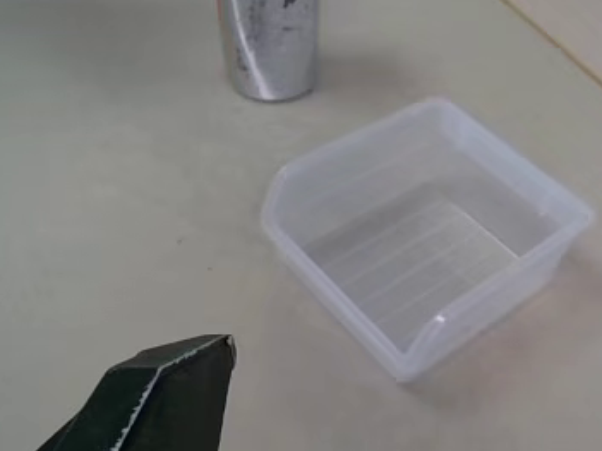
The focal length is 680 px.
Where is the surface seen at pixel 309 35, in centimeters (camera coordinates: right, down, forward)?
(0.6, -9.8, 36.7)

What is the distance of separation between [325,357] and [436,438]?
55mm

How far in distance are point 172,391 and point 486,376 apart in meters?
0.208

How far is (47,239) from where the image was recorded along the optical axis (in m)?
0.316

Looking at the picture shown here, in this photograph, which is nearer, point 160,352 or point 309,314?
point 160,352

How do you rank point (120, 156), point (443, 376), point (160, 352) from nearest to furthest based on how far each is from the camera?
1. point (160, 352)
2. point (443, 376)
3. point (120, 156)

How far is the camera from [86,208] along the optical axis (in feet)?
1.078

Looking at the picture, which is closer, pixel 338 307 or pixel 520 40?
pixel 338 307

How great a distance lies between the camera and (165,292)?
0.294m

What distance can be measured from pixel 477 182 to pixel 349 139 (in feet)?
0.236

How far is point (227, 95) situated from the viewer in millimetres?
388

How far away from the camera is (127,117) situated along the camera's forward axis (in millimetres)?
374

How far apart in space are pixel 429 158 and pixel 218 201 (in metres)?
0.104

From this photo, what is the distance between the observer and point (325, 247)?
0.310 meters

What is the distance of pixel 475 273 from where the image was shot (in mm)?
298

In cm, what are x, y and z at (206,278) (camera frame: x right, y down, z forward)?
(-4.0, 2.3, 29.8)

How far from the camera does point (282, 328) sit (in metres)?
0.280

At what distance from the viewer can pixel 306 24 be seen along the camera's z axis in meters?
0.362

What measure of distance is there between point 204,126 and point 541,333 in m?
0.202

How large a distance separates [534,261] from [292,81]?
0.177 metres

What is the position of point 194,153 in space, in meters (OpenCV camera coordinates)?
(-0.052, -0.035, 0.355)

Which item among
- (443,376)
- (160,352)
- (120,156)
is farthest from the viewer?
(120,156)

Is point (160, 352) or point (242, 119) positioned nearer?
point (160, 352)
